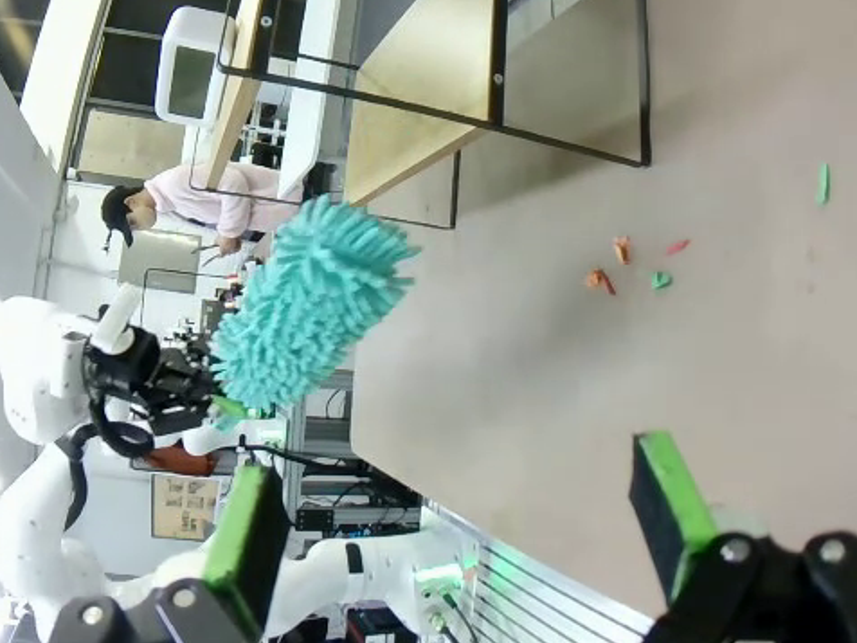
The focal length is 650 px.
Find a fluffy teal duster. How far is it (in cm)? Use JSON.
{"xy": [330, 285], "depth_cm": 47.5}
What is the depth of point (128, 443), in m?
0.65
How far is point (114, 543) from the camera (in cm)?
494.0
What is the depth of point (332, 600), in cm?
93.3
